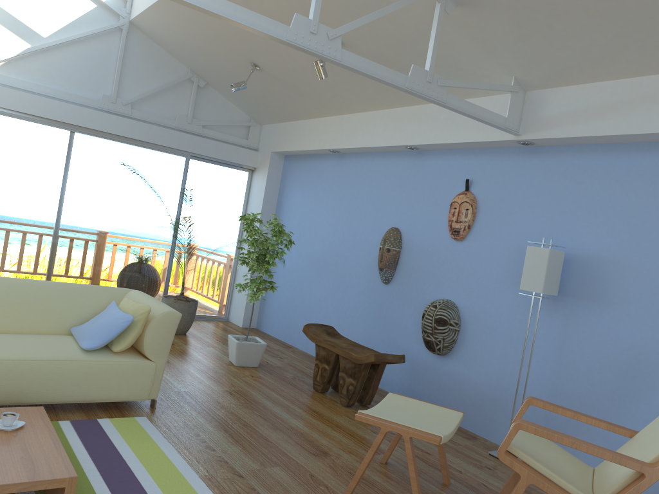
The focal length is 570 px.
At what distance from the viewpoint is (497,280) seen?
4.33 metres

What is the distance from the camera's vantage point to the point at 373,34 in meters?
4.33

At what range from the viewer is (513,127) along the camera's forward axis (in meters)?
4.05

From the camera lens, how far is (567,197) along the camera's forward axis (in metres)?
3.95

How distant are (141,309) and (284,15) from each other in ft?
8.73

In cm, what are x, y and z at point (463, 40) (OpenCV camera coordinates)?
(92, -141, 390)

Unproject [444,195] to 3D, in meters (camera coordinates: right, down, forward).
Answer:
(0.98, -0.44, 4.88)

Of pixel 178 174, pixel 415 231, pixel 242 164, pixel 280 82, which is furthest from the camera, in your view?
pixel 242 164

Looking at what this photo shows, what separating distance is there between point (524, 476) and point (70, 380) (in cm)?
250

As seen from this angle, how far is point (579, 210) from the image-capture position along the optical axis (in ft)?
12.7

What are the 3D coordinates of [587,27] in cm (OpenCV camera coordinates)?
(148, -126, 328)

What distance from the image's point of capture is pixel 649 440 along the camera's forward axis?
2.64 meters

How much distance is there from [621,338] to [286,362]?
310 cm

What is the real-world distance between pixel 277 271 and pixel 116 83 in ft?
9.07

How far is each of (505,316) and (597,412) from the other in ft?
3.00

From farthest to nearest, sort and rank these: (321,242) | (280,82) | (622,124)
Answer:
1. (321,242)
2. (280,82)
3. (622,124)

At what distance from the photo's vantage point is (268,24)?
2.88m

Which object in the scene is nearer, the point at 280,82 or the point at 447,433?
the point at 447,433

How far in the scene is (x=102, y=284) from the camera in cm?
640

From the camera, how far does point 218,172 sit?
710cm

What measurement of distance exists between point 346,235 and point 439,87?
2531 millimetres

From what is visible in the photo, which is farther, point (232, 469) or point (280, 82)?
point (280, 82)

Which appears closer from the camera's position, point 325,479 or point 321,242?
point 325,479
